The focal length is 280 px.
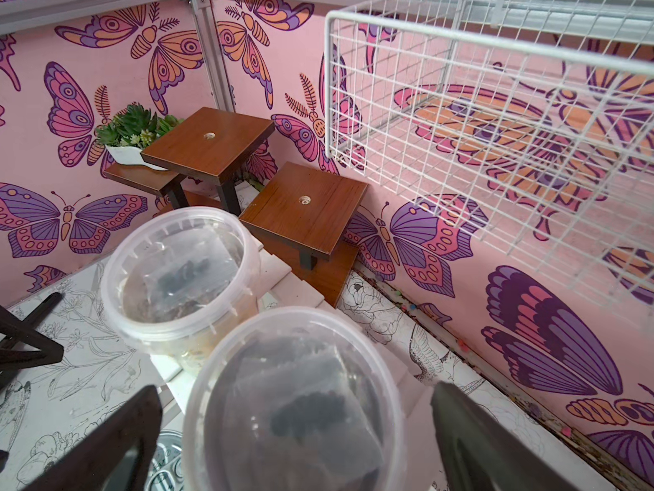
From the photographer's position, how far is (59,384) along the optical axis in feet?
1.333

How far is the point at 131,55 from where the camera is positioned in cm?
49.5

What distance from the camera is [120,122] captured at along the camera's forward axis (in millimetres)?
460

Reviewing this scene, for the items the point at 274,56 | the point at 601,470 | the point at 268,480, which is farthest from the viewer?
the point at 274,56

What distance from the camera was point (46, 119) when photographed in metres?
0.448

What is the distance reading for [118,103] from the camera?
1.687ft

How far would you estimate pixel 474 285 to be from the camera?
1.367 ft

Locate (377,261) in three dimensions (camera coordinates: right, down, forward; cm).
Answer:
(9.2, 2.8, 54.4)

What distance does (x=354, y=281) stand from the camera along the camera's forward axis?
0.537 metres

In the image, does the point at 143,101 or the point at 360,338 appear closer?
the point at 360,338

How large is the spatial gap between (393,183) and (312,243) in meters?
0.155

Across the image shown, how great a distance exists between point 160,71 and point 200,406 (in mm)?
666

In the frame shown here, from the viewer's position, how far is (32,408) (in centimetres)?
38.4

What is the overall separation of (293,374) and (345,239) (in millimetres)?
495

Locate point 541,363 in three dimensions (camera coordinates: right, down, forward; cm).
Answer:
(27.5, 14.3, 40.0)

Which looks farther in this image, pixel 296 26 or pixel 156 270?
pixel 296 26

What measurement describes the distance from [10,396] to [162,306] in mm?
545

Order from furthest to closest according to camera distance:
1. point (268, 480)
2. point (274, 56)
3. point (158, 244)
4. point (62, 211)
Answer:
point (62, 211) > point (274, 56) > point (158, 244) > point (268, 480)

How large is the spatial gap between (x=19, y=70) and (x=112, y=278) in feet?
1.845

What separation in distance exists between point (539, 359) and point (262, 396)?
43.6cm

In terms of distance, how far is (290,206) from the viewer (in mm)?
423

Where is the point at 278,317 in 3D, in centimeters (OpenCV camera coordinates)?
(-1.8, 2.5, 10.3)
